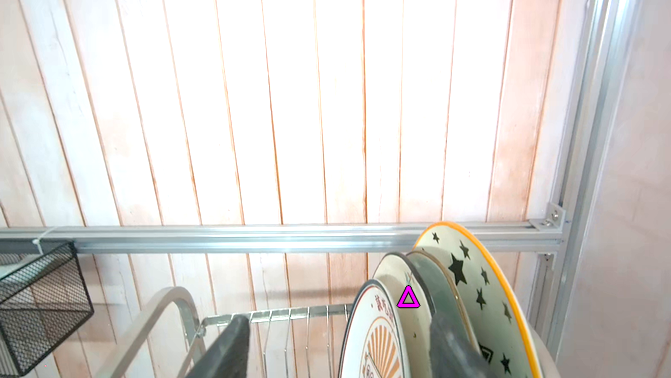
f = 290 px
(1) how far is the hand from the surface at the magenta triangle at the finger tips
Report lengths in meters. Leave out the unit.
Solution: 0.16
